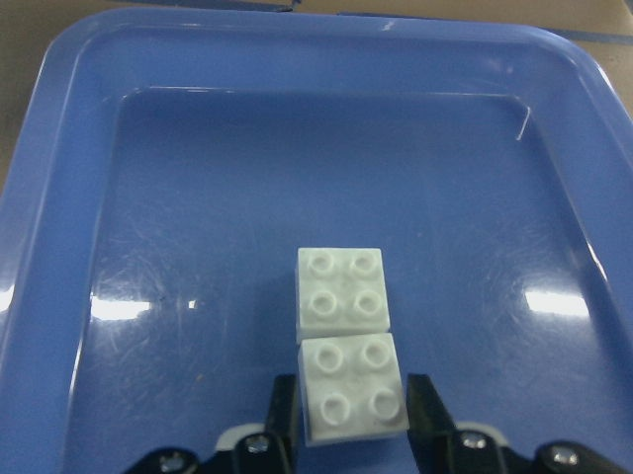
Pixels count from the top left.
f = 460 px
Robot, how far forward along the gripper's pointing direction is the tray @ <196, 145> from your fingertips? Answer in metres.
approximately 0.067 metres

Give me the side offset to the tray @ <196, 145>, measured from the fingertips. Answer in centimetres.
left: 7.0 centimetres

